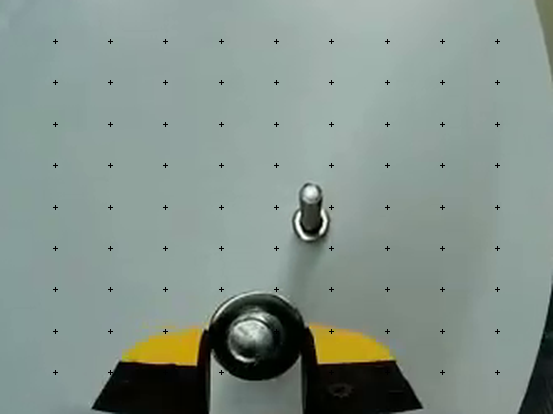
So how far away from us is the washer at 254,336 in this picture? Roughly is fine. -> 13 cm
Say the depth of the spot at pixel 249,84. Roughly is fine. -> 23 cm
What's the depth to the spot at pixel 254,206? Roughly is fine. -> 20 cm
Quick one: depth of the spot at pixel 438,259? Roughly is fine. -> 18 cm
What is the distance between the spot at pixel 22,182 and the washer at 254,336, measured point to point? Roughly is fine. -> 23 cm
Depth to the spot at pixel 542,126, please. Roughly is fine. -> 20 cm
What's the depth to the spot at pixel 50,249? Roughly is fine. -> 21 cm
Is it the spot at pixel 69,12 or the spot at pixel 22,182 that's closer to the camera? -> the spot at pixel 22,182
